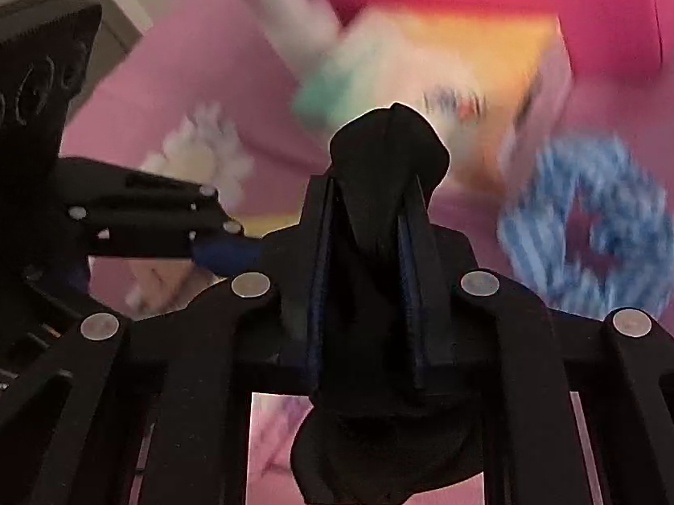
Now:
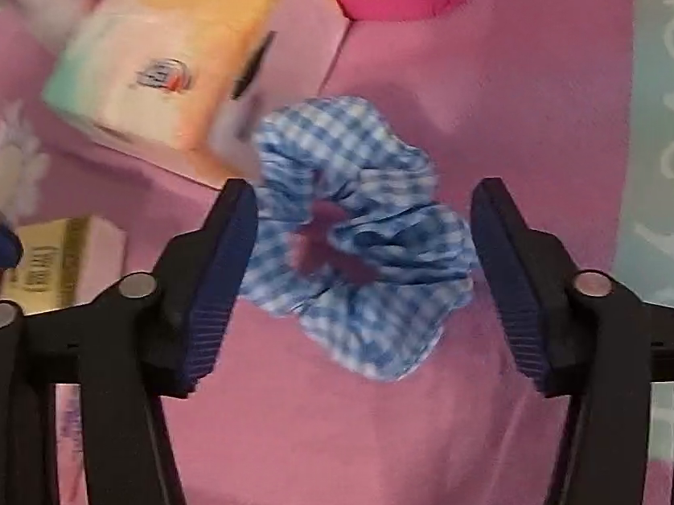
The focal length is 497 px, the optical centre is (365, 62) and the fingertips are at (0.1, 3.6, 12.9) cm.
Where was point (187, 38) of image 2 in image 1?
[470, 75]
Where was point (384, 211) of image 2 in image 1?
[630, 222]
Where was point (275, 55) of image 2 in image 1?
[539, 97]
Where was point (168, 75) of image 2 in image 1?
[460, 104]
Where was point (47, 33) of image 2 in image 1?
[296, 50]
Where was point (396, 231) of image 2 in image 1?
[639, 237]
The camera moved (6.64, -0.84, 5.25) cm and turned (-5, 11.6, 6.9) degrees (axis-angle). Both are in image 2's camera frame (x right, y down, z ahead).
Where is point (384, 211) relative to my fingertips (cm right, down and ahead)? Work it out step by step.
Match in image 1: (630, 222)
Lens distortion: too large to triangulate
Estimated depth: about 12.9 cm
Right of the camera = (x - centre x) * depth / focal length = (384 - 365) * 12.9 / 497 = 0.5 cm
Down from the camera = (y - centre y) * depth / focal length = (211 - 62) * 12.9 / 497 = 3.9 cm
Offset = (right, down, depth) - fingertips = (0.5, 3.9, 12.9) - (0.1, 3.6, 12.9) = (0.4, 0.3, 0.0) cm
Between the fingers? yes
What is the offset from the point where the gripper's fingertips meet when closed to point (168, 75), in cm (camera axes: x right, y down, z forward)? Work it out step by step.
Match in image 1: (460, 104)
Lens distortion: small
Without the rotation = (460, 104) rotated by (5, -11.6, -6.9) degrees = (360, 55)
Disparity in x = 360 - 168 = 192 px
Pixels from centre = 360 - 365 = -5 px
Depth = (focal length * move right - pixels from centre * move ahead) / disparity = (497 * 6.64 - (-5) * 5.25) / 192 = (3300.08 - (-26.25)) / 192 = 3326.33 / 192 = 17.3 cm
Right of the camera: about -7.3 cm
Down from the camera: about 0.5 cm
Offset = (right, down, depth) - fingertips = (-7.3, 0.5, 17.3) - (0.1, 3.6, 12.9) = (-7.4, -3.1, 4.4) cm
Between the fingers? no
